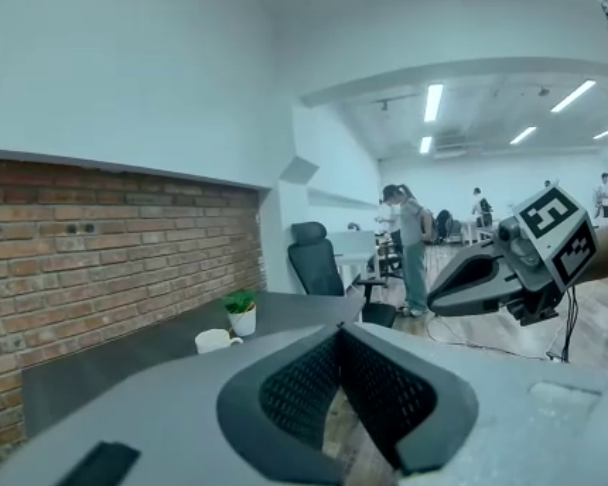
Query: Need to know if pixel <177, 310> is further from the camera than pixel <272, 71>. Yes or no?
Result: no
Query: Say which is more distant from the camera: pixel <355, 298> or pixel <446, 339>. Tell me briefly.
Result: Farther: pixel <446, 339>
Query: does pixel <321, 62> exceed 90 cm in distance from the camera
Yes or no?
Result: yes
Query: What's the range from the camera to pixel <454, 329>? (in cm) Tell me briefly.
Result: 167 cm from the camera.
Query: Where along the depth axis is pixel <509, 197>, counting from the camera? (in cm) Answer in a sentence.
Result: Pixel <509, 197> sits about 382 cm away.
